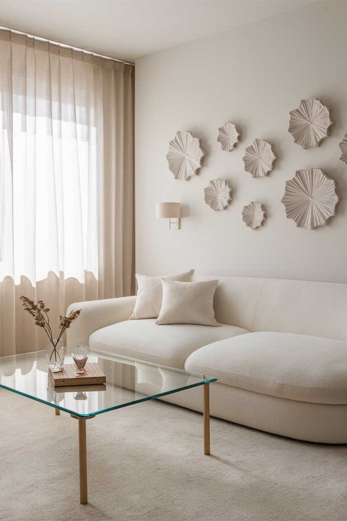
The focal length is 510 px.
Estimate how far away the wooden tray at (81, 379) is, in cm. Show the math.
Edge pixels: (49, 376), (103, 373)
Real span ≈ 27.9 cm
Span in pixels = √((103 − 49)² + (376 − 373)²) = 54 px
Depth = focal length × real span ÷ span in pixels = 510 × 27.9 ÷ 54 = 263.5 cm
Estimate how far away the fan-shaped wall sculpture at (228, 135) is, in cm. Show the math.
Edge pixels: (228, 121), (228, 151)
Real span ≈ 26.2 cm
Span in pixels = 151 − 121 = 30 px
Depth = focal length × real span ÷ span in pixels = 510 × 26.2 ÷ 30 = 445.4 cm
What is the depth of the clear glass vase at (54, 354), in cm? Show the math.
Edge pixels: (50, 341), (51, 372)
Real span ≈ 17.2 cm
Span in pixels = √((51 − 50)² + (372 − 341)²) = 31 px
Depth = focal length × real span ÷ span in pixels = 510 × 17.2 ÷ 31 = 283.0 cm
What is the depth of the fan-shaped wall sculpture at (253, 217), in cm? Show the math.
Edge pixels: (253, 201), (253, 230)
Real span ≈ 23.7 cm
Span in pixels = 230 − 201 = 29 px
Depth = focal length × real span ÷ span in pixels = 510 × 23.7 ÷ 29 = 416.8 cm
